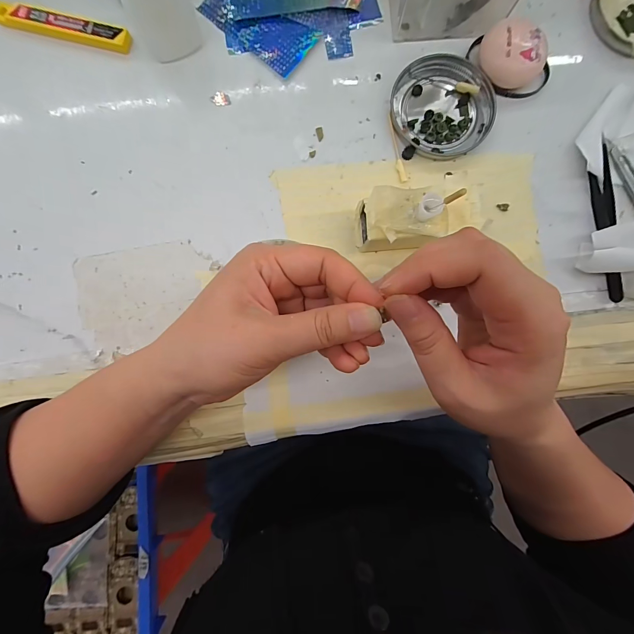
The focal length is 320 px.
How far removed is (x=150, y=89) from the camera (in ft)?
0.828

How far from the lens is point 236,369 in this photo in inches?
5.86

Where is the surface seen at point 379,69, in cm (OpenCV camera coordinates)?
(5.0, -19.7, 25.5)

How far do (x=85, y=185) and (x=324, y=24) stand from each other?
226mm

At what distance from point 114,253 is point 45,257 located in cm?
5.2

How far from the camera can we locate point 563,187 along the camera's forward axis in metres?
0.252

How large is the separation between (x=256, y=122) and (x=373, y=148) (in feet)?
0.311

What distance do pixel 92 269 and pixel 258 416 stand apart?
169 mm

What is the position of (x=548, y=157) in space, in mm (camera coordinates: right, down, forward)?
(182, -125, 252)

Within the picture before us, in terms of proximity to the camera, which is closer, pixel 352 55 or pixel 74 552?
pixel 352 55

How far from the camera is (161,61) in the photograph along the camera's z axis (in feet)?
0.833

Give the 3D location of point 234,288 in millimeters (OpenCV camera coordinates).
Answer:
(-41, -14, 158)

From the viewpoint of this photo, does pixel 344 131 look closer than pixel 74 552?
Yes

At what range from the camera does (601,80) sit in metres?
0.254

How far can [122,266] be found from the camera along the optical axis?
0.809 feet

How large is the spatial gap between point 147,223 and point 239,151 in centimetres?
9.1

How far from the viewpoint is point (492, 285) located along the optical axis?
0.125 metres

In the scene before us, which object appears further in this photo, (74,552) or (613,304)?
(74,552)

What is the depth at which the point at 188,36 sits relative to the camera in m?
0.245

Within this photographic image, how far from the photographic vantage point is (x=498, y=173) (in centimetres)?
25.3

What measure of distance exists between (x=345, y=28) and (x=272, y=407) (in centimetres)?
30.3
